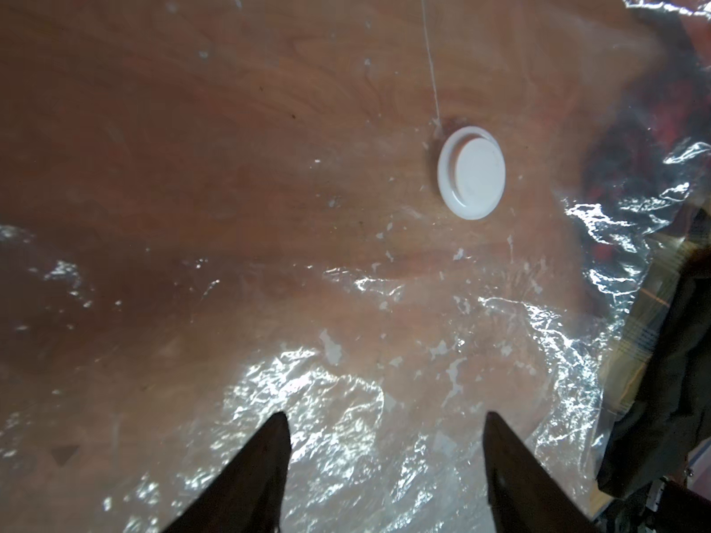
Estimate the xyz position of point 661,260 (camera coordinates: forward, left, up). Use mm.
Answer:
(211, -238, 5)

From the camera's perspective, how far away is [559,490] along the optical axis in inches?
2.51

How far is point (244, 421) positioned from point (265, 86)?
15.1 cm

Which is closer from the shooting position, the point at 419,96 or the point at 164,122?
the point at 164,122

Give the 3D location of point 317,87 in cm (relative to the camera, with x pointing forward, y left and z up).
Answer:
(15.5, 1.9, 8.7)

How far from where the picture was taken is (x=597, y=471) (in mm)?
289

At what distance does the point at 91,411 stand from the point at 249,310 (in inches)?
2.60

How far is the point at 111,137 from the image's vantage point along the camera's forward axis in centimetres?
12.5

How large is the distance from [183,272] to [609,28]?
0.399 m

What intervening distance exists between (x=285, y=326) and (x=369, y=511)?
0.122 m

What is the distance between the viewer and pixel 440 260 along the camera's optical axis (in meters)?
0.193

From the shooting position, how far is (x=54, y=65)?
11.7 centimetres

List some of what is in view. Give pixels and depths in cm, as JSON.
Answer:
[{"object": "white valve", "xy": [471, 173], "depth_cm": 18.8}]

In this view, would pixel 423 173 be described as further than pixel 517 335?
No

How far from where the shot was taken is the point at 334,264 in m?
0.165

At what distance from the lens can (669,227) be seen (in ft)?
0.682

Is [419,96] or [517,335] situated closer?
[419,96]

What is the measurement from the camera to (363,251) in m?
0.171
